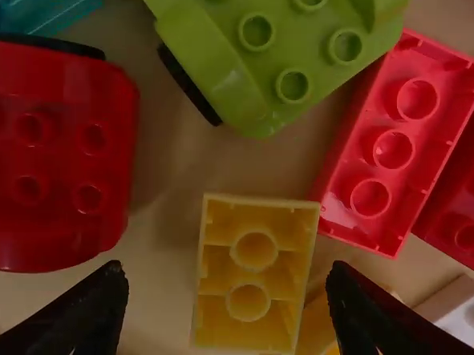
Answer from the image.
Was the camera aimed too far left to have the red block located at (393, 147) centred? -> Yes.
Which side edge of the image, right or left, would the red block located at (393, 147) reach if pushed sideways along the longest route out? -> Left.
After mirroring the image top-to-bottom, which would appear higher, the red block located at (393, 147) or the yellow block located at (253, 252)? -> The yellow block.
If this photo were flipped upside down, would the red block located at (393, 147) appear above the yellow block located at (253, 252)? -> No.
